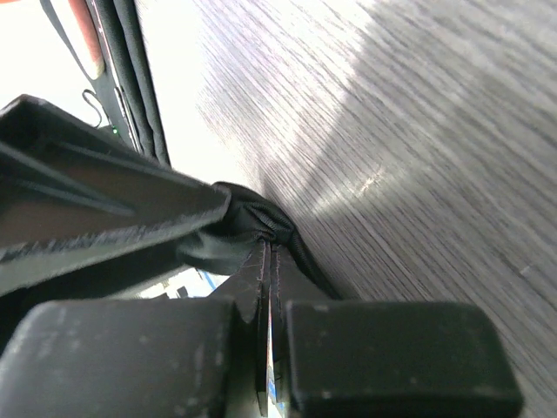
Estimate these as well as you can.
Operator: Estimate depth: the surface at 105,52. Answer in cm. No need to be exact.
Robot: 32 cm
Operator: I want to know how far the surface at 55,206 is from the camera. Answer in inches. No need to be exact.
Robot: 4 in
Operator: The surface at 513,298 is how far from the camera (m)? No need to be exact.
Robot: 0.07 m
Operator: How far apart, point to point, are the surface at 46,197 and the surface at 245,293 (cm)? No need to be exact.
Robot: 8 cm
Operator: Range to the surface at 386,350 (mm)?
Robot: 32 mm
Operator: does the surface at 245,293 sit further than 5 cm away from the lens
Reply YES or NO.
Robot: YES
